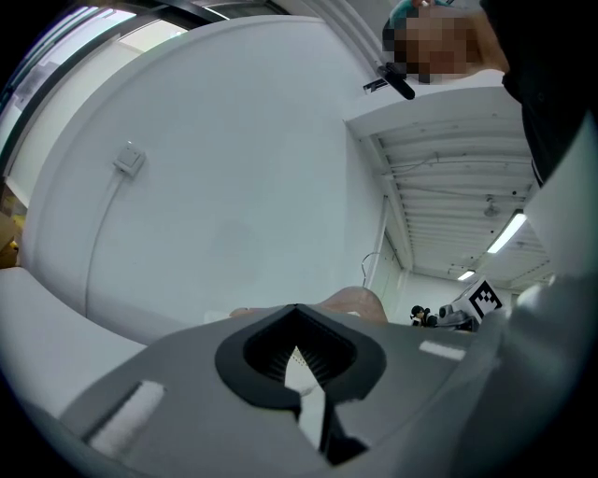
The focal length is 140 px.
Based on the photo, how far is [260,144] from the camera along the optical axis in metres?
0.551

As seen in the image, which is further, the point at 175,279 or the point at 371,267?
the point at 371,267

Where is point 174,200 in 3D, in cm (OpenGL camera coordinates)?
(-40.8, 12.3, -37.2)

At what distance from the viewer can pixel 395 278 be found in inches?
135.47

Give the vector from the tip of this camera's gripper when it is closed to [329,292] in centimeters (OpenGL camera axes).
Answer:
(22.2, -35.0, -85.9)

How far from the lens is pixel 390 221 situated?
2120 mm

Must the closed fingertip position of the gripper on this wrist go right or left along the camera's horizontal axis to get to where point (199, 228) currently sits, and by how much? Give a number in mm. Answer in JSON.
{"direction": "left", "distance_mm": 351}

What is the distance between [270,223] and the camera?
0.622 metres

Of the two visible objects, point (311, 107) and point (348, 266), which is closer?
point (311, 107)

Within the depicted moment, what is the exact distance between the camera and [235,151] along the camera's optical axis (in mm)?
488

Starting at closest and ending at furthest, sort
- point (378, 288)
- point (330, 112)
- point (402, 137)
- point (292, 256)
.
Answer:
point (292, 256), point (330, 112), point (402, 137), point (378, 288)

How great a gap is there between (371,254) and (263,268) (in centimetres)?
130.6

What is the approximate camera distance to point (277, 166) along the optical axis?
24.47 inches

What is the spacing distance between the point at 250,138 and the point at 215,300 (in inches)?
26.92

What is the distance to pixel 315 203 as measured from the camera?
2.635 ft

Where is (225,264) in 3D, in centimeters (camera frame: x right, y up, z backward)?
(-27.7, -10.6, -50.4)

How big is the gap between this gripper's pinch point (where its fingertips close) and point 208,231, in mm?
482

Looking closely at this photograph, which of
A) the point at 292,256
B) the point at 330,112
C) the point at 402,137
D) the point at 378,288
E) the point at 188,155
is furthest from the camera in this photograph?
the point at 378,288

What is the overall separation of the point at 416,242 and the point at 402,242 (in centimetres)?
61.6

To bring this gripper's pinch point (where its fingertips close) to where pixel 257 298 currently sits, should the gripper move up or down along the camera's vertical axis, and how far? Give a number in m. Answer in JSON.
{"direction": "down", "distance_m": 0.226}

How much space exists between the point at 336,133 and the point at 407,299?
17.464 ft

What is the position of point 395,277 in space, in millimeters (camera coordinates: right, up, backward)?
(2763, -1147, -3432)

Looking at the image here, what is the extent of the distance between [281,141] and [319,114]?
0.457m

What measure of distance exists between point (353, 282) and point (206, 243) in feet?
3.986

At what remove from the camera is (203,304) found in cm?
44.7

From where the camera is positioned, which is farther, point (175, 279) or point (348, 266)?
point (348, 266)

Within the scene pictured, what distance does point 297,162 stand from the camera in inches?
27.38
